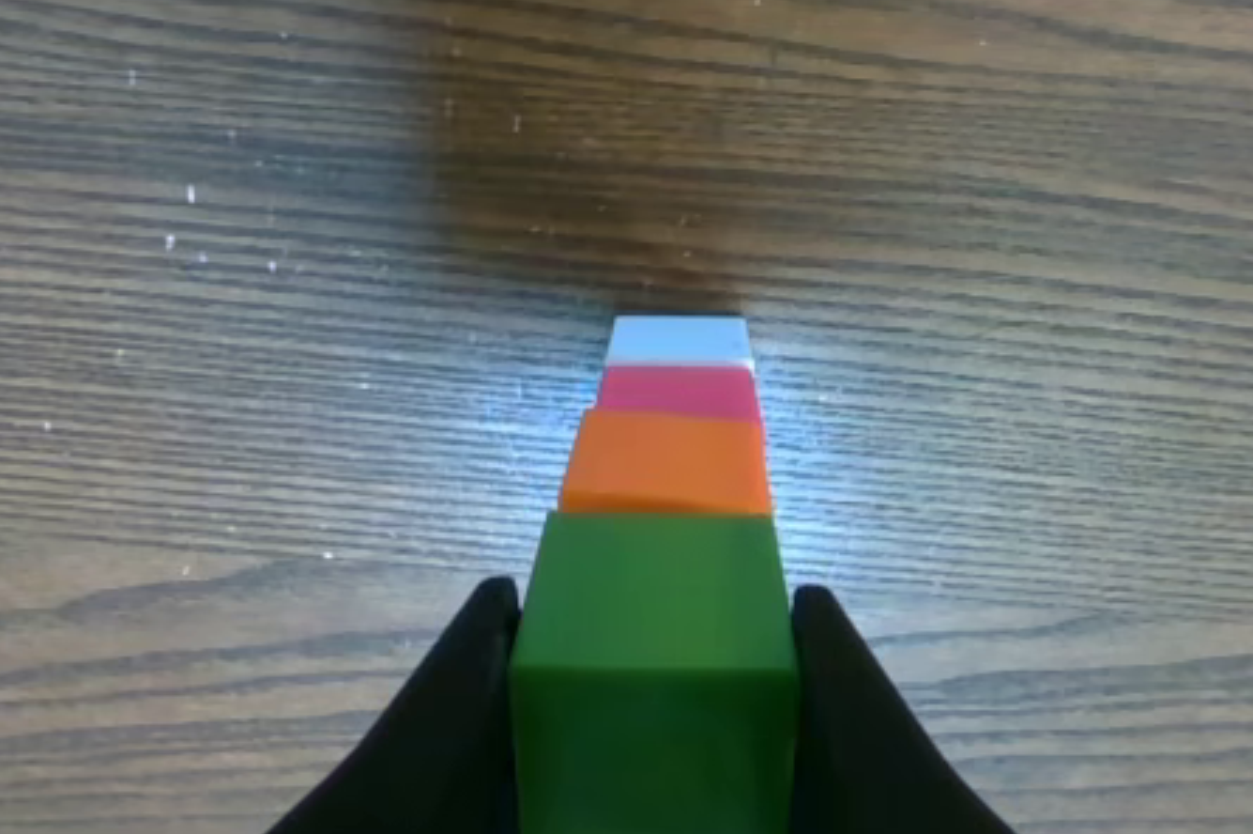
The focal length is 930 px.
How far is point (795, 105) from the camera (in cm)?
17.0
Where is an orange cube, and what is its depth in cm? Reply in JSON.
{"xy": [665, 469], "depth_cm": 11.5}
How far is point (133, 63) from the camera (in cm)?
17.0
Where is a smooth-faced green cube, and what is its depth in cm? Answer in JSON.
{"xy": [646, 680], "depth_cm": 7.8}
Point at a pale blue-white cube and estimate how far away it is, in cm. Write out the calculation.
Pixel: (682, 342)
Edges: (612, 339), (747, 342)
Span in pixels = sqrt((747 - 612)**2 + (342 - 339)**2) = 135 px
True span ~ 2.5 cm
Depth = focal length * true span / span in pixels = 930 * 2.5 / 135 = 17.2 cm
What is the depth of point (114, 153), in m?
0.176
